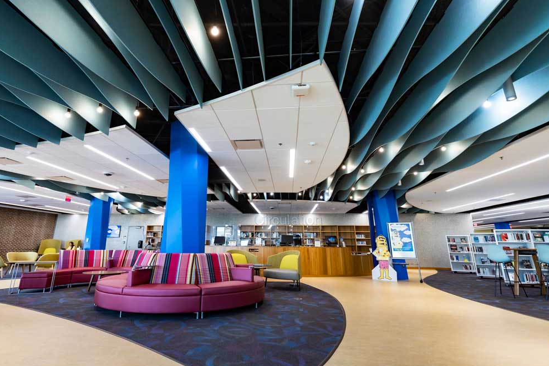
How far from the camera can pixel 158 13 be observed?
8.75ft

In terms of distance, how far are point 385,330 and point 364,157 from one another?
12.7ft

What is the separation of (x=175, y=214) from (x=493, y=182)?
30.6 ft

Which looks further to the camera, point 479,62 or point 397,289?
point 397,289

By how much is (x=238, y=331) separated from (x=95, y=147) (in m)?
4.97

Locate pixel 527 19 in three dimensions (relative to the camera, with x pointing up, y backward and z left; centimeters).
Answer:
(159, -279, -243)

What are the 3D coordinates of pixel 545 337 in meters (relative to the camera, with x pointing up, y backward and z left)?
(-1.79, -3.58, -3.15)

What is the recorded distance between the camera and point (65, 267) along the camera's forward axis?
24.2 ft

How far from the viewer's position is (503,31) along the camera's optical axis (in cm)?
307

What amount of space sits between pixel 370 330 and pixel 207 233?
13.0m

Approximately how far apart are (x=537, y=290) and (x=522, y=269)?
1.06 m

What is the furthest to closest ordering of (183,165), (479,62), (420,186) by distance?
1. (420,186)
2. (183,165)
3. (479,62)

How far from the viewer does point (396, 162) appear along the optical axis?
767 cm

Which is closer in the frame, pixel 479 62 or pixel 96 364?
pixel 96 364

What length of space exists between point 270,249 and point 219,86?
8017 millimetres

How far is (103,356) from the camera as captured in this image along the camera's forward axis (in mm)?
2620

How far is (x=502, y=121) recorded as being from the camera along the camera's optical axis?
14.6 feet

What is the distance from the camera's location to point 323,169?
7432 mm

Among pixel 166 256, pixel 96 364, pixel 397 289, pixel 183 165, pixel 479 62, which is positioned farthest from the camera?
pixel 397 289

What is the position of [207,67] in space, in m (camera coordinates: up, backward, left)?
(1.48, -3.49, 0.86)

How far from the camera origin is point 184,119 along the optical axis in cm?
461

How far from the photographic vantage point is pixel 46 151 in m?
6.14

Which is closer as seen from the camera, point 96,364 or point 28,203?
point 96,364
